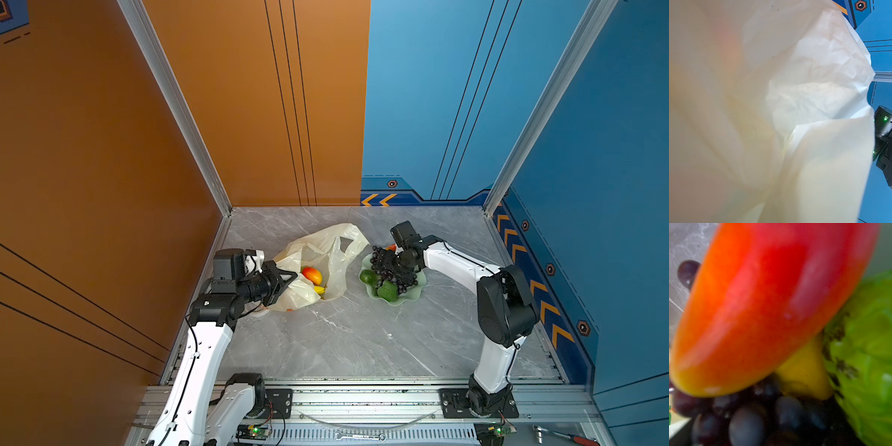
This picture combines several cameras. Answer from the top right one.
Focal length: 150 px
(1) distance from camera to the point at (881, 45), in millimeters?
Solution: Looks like 607 mm.
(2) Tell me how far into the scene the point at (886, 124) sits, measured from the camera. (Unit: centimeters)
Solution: Roughly 29.1 cm.
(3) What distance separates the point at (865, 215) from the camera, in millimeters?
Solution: It's about 661 mm away.
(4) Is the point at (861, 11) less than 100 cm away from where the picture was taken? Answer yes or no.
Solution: yes
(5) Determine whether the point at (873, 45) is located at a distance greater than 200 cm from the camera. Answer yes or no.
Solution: no
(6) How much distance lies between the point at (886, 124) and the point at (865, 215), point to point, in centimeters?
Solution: Roughly 62.2 cm in a straight line.
